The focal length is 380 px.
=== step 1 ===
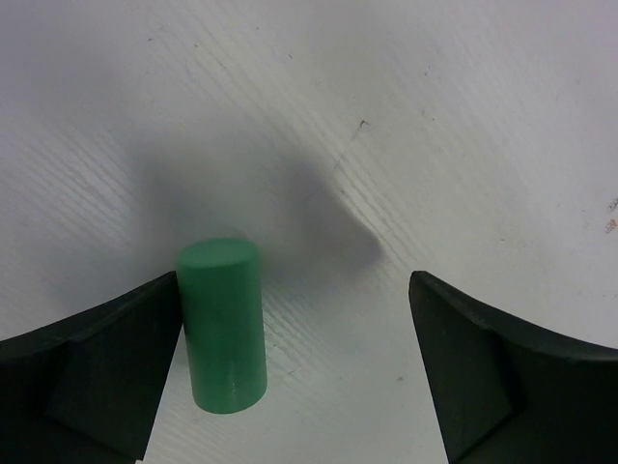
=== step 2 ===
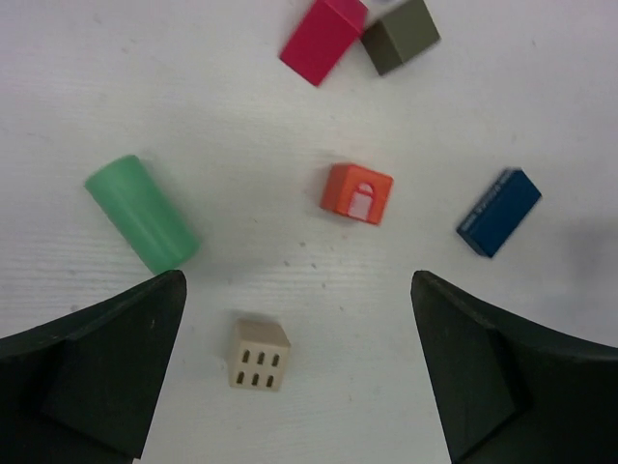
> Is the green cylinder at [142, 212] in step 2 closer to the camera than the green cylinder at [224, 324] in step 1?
no
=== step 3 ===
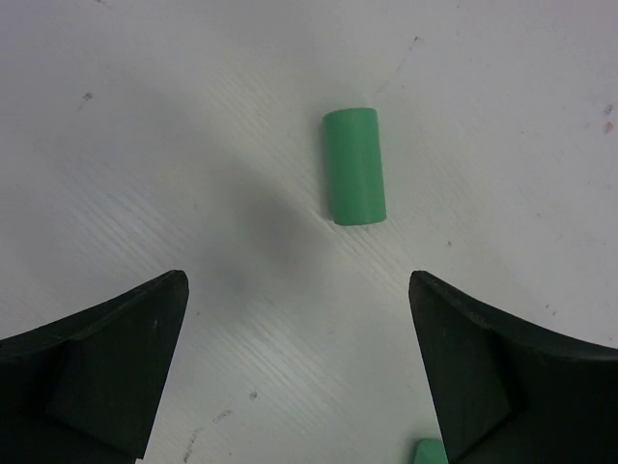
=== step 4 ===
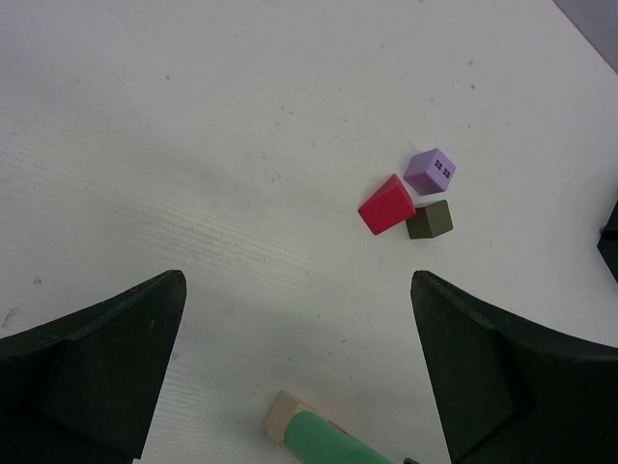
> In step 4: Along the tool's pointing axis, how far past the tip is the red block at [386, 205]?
0.152 m
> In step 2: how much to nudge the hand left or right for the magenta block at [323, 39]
right by 0.013 m
